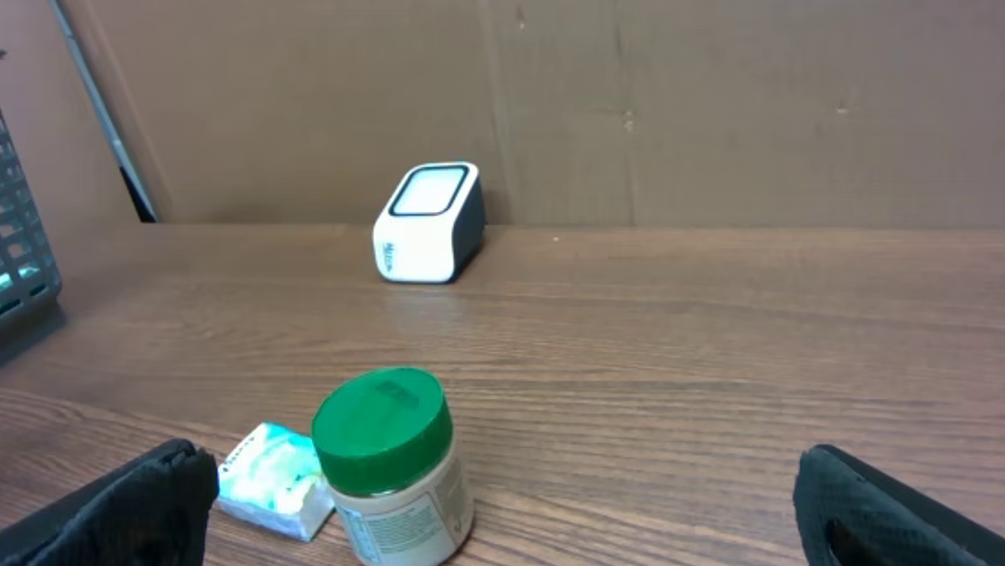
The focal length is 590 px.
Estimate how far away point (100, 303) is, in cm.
68.1
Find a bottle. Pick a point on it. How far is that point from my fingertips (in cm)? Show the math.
Where the fingertips would meet: at (514, 473), depth: about 9.5 cm
Bottle: at (381, 425), depth: about 27.4 cm
Ahead = object depth - fingertip depth = 27.4 - 9.5 = 17.9 cm
Right of the fingertips: about -6.2 cm
Down from the fingertips: about 4.4 cm
Straight-line distance = sqrt(ahead^2 + right^2 + down^2) = sqrt(17.9^2 + (-6.2)^2 + 4.4^2) = 19.4 cm
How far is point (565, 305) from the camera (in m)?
0.51
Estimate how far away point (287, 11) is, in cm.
70.4
